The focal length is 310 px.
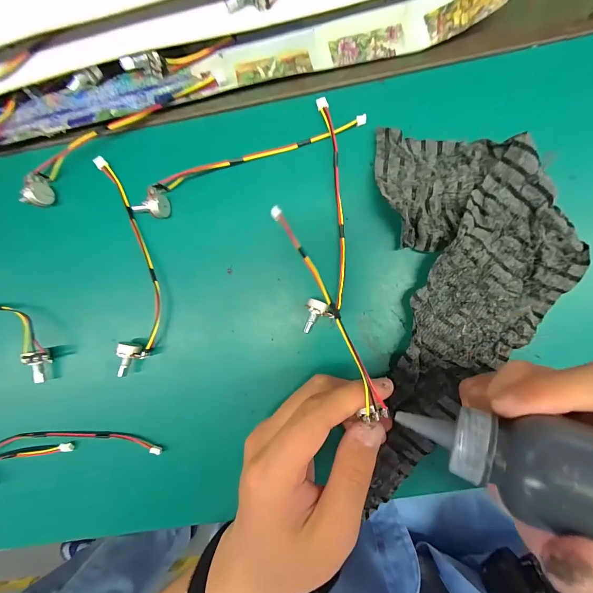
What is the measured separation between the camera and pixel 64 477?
0.900 ft

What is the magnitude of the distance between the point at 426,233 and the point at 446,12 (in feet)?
0.493

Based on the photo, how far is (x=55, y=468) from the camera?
0.270 m

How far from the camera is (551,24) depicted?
21.3 cm

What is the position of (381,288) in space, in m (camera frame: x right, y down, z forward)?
(0.064, -0.005, 0.225)

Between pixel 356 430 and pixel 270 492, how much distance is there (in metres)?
0.053

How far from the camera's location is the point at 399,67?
0.220 meters

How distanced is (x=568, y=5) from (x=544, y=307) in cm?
20.9

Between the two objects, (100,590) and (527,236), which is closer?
(527,236)

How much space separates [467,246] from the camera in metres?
0.201

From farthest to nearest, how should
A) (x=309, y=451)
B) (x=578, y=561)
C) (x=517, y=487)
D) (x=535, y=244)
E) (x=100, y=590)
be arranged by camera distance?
(x=100, y=590)
(x=535, y=244)
(x=309, y=451)
(x=517, y=487)
(x=578, y=561)

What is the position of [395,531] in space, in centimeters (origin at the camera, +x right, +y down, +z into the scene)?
(8.4, 19.9, 25.1)

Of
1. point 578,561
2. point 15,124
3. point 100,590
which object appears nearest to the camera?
point 578,561

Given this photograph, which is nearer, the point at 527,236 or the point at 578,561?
the point at 578,561

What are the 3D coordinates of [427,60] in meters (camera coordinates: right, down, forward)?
(0.093, -0.166, 0.217)

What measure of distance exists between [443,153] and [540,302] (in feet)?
0.407

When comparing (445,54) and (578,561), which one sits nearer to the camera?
(578,561)

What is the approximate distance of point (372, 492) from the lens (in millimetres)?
220

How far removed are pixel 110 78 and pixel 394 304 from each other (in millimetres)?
267

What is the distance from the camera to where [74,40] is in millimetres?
211

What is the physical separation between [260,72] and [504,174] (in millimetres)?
181

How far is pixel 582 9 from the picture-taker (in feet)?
0.688

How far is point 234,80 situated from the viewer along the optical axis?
0.218 meters
